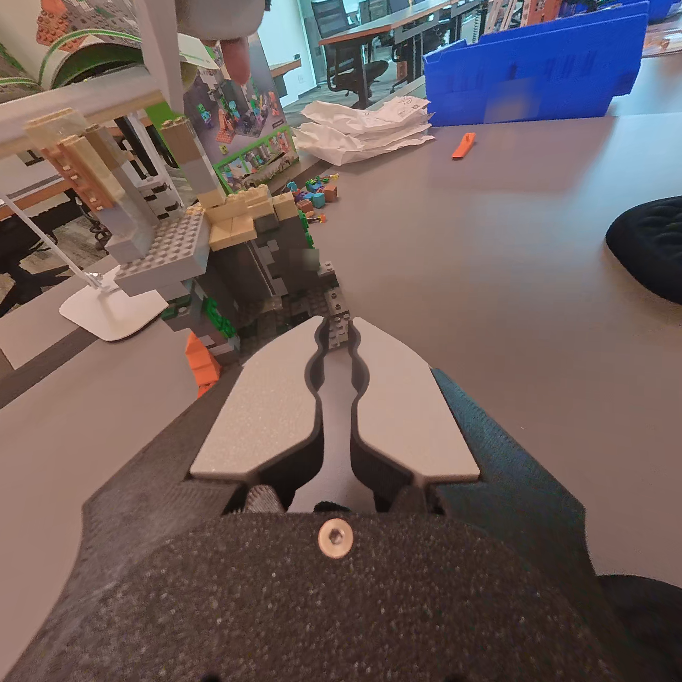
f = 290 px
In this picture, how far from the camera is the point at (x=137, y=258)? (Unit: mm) 173 mm
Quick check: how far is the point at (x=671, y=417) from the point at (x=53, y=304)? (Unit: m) 0.597 m
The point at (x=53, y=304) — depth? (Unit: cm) 37.3 cm
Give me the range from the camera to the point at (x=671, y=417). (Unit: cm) 14.8 cm
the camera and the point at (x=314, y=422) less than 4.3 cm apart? no
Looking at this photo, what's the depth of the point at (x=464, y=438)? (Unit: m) 0.072 m
